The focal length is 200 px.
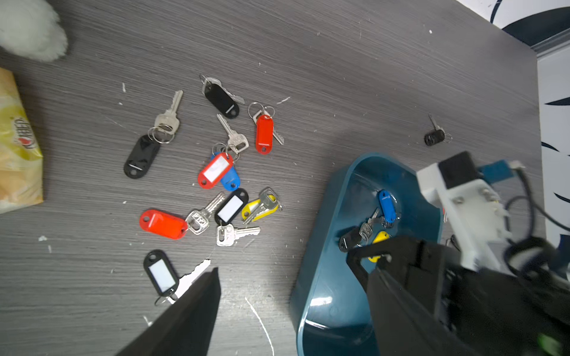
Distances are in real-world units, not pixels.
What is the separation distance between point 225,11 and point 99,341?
38.4cm

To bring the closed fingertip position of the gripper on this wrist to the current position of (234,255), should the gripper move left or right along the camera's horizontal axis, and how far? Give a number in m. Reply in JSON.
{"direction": "left", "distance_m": 0.067}

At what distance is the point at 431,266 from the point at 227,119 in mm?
248

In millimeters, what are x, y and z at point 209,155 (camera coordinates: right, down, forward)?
(-98, -20, 247)

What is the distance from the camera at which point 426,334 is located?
5.9 centimetres

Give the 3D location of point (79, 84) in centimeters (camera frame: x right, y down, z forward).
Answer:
(-22.3, -8.7, 21.1)

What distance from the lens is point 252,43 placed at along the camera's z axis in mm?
279

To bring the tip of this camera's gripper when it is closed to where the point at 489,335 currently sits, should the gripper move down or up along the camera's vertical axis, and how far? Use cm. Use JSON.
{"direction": "down", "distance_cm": 4.0}

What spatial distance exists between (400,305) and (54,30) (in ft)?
1.111

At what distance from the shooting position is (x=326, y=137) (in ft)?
0.993

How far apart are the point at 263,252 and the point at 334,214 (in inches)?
4.13

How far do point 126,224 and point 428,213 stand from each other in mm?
379

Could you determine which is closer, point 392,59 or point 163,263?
point 163,263

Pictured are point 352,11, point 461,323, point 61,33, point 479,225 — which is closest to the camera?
point 461,323

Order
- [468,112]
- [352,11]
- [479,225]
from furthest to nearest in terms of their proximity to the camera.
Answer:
1. [468,112]
2. [352,11]
3. [479,225]

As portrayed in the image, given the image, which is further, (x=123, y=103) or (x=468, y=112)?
(x=468, y=112)

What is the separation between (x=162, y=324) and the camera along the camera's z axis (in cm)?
6.2

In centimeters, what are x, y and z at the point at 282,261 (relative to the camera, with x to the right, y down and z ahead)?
(-0.9, 11.1, 26.3)

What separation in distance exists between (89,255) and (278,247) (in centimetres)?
19.9

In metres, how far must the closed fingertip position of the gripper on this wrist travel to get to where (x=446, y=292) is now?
0.113

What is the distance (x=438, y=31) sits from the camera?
0.416 meters

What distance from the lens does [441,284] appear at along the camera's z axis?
5.03 inches

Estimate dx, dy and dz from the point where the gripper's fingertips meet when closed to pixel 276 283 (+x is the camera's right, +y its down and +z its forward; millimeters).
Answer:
(-17, 85, 163)

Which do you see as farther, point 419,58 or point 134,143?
point 419,58

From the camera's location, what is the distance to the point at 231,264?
24.3cm

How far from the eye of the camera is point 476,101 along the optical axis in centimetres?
43.3

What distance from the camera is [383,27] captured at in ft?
1.197
